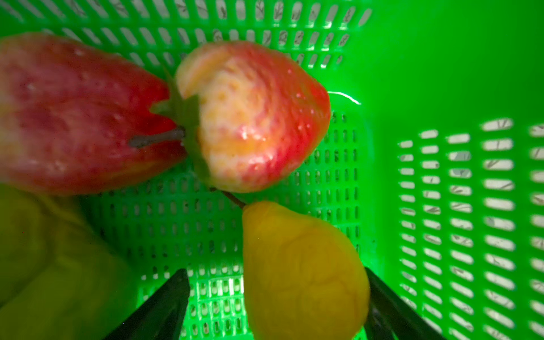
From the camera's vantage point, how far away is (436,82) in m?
0.096

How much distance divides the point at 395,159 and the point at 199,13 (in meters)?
0.142

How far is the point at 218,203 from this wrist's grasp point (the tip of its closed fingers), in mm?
67

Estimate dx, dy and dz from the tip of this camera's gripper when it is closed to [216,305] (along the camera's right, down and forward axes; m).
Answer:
(-0.040, 0.043, 0.048)

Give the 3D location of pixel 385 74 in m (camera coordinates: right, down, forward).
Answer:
(0.067, -0.052, 0.112)

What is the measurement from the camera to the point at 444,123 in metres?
0.102

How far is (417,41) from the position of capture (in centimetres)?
9.2

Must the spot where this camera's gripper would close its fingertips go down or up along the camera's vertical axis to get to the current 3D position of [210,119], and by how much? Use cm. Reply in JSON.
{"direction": "up", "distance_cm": 6.9}

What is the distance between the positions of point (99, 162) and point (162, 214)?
65mm

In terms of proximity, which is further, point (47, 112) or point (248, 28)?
point (248, 28)

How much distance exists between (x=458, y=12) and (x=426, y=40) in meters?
0.013

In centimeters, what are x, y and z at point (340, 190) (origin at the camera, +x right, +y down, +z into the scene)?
(5.3, 1.5, 14.7)

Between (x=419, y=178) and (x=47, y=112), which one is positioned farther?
(x=419, y=178)

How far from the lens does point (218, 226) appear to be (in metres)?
0.141

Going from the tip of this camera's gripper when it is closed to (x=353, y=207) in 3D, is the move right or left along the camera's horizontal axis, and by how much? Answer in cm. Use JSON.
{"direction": "right", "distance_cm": 6.5}

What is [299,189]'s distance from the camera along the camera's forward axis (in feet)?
0.470

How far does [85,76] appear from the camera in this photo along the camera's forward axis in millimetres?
76

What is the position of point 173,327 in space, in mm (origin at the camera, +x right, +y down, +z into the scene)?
(-42, 63, 81)

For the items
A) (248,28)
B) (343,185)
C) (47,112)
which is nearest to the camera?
(47,112)

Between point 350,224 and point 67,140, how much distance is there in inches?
6.61

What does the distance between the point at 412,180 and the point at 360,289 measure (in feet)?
0.297

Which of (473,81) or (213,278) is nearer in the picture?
(473,81)

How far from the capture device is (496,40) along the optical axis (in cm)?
7.3

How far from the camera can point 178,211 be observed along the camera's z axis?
5.43 inches

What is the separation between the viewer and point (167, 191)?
0.136 meters

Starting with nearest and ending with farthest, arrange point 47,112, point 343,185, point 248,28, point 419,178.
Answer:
point 47,112 < point 248,28 < point 419,178 < point 343,185

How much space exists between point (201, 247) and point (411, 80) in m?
0.167
